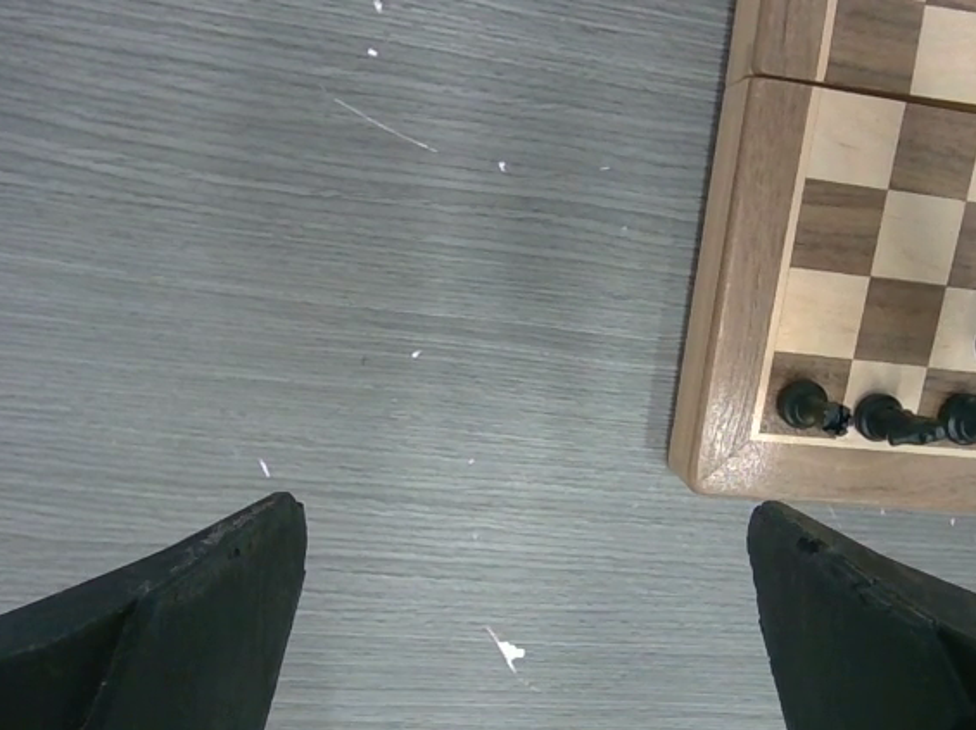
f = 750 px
Relative to the hand, does the wooden board at (916, 223) fall on the left or right? Reply in plain English.
My answer: right.

Along the approach axis only, how far from the fingertips to the wooden board at (916, 223)? Reply in plain English.
Roughly 13.6 cm.

